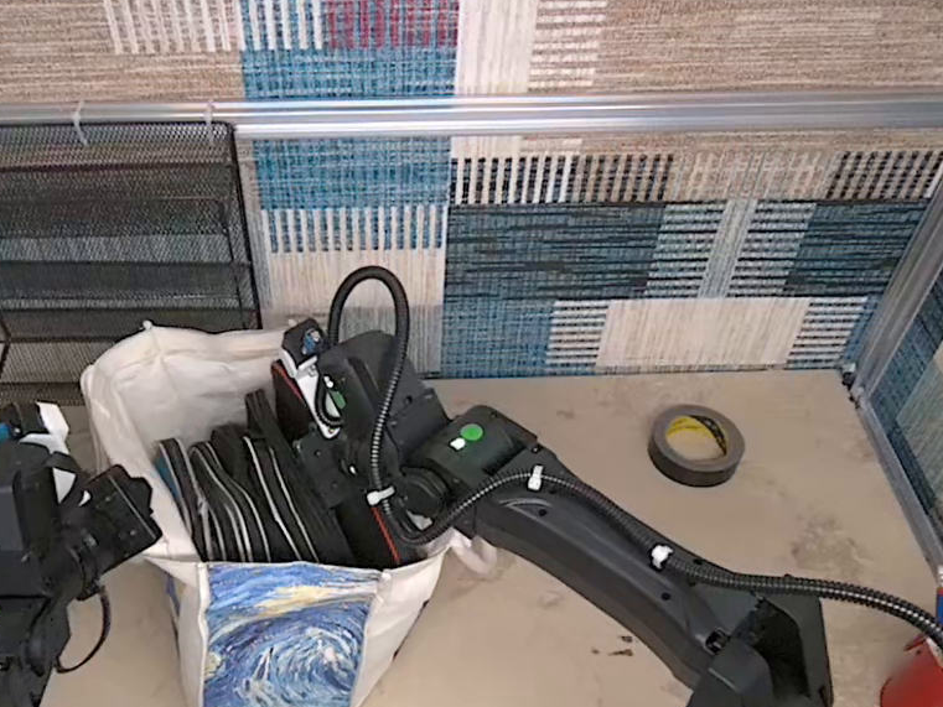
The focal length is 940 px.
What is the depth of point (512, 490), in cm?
61.1
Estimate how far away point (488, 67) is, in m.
0.940
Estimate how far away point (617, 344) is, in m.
1.239
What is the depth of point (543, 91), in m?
0.964
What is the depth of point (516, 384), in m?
1.254
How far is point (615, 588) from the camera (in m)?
0.579
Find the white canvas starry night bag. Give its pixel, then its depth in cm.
(274, 659), 81.6 cm
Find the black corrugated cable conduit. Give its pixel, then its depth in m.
(338, 317), 0.744 m
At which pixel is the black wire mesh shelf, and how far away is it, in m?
(42, 247), 1.102 m
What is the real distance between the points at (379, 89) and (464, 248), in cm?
22.4
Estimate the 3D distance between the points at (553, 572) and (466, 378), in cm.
67.6
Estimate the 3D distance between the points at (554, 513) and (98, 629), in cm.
35.3
